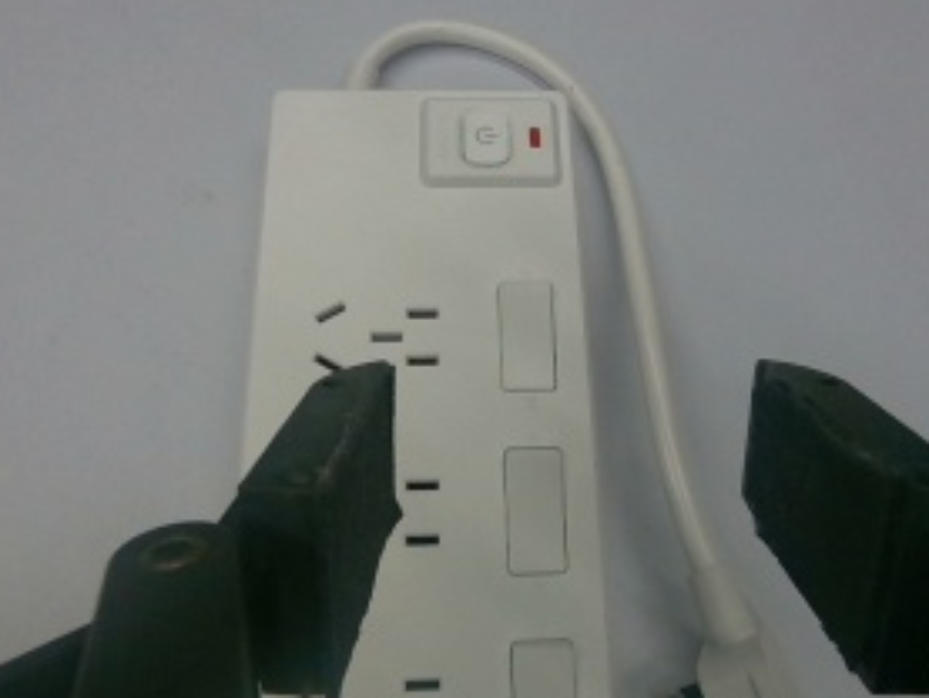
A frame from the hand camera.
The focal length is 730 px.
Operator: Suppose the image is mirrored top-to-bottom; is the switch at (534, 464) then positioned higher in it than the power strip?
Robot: yes
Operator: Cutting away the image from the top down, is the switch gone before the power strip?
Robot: no
